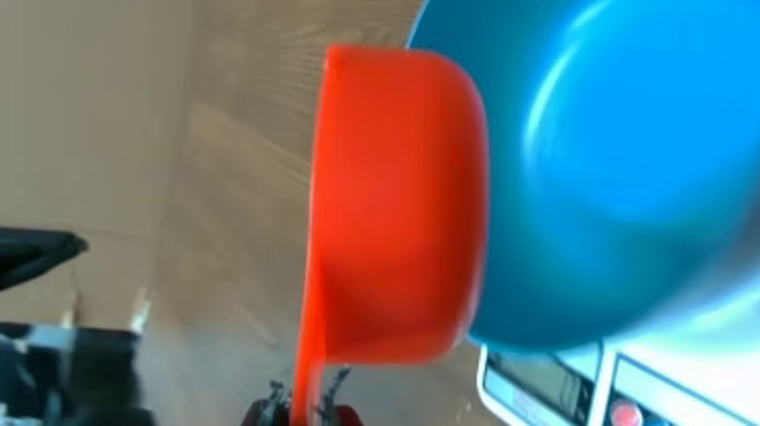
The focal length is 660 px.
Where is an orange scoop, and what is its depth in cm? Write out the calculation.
Location: (400, 149)
Edge pixels: (306, 284), (476, 299)
Size in the image = √((476 - 306)² + (299 - 284)²) = 171 px
Physical size ≈ 2.5 cm
Depth = focal length × physical size / size in the image = 660 × 2.5 / 171 = 9.6 cm
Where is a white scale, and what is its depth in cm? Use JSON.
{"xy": [685, 414], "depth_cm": 24.2}
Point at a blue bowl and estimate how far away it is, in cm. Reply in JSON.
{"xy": [608, 13], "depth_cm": 27.0}
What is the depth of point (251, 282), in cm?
67.1
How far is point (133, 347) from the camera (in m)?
1.04
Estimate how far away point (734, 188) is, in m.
0.22
